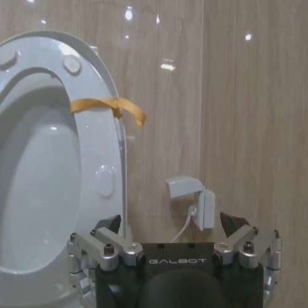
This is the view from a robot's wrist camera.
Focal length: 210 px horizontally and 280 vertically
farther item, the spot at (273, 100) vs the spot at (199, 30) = The spot at (199, 30).
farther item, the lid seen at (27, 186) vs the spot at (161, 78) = The spot at (161, 78).
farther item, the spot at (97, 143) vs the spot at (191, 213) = The spot at (191, 213).
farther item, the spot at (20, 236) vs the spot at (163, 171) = The spot at (163, 171).
